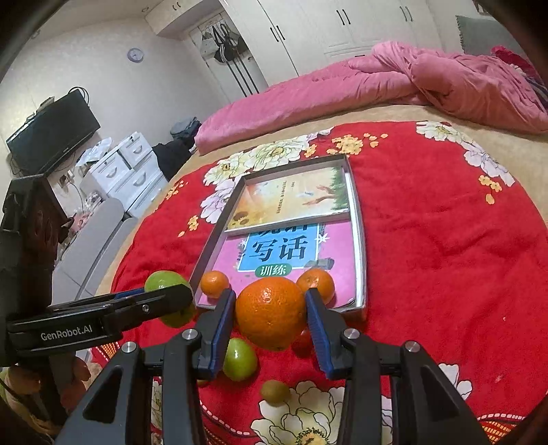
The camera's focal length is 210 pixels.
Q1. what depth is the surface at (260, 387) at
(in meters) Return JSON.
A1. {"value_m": 0.181}

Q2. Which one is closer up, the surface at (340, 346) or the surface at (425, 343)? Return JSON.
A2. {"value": "surface at (340, 346)"}

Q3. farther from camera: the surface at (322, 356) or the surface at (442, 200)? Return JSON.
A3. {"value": "surface at (442, 200)"}

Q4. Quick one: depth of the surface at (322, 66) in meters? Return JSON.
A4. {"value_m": 1.779}

